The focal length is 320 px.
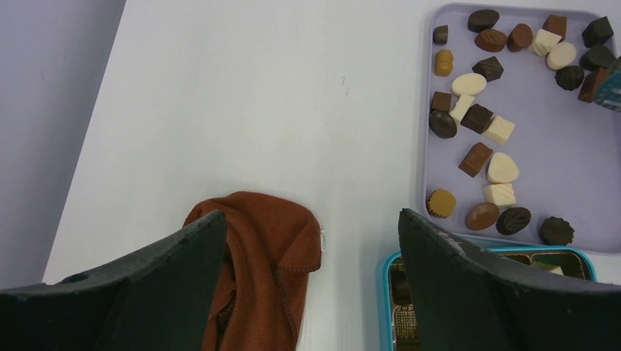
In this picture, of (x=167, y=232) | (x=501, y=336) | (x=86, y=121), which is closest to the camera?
(x=501, y=336)

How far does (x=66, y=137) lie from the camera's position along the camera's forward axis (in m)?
0.407

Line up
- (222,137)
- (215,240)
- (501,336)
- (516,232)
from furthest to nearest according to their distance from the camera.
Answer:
(222,137)
(516,232)
(215,240)
(501,336)

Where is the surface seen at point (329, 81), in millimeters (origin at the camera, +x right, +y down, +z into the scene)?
(18, -121, 403)

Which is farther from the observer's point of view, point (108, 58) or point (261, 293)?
point (108, 58)

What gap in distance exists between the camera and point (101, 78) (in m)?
0.437

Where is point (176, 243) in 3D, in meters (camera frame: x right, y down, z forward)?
(-0.044, 0.021, 0.101)

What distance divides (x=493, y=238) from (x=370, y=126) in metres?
0.182

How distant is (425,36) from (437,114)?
12.5 cm

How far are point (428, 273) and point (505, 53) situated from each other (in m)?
0.399

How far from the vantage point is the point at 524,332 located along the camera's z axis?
0.198 feet

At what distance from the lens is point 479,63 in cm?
38.0

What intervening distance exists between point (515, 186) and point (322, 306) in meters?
0.249

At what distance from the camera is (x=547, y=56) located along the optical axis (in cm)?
38.6

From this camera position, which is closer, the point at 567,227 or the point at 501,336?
the point at 501,336

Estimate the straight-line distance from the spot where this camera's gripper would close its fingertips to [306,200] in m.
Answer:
0.213

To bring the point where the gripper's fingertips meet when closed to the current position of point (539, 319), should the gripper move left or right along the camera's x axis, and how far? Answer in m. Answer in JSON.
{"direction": "right", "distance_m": 0.042}

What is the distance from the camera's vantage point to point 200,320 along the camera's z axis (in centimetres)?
11.3

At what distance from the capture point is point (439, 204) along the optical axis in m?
0.332

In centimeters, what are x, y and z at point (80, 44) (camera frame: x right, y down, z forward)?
(-32.4, -18.1, 43.1)

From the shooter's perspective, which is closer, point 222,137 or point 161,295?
point 161,295

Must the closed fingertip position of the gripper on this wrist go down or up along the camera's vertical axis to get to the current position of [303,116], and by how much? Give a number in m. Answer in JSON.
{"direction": "up", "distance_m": 0.093}

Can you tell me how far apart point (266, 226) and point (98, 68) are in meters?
0.338

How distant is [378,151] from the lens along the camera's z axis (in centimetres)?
37.3

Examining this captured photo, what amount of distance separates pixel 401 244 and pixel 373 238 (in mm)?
209

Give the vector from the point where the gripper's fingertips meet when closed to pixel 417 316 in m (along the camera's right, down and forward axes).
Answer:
(0.041, 0.036, -0.027)

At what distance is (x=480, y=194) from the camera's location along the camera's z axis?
1.145 ft
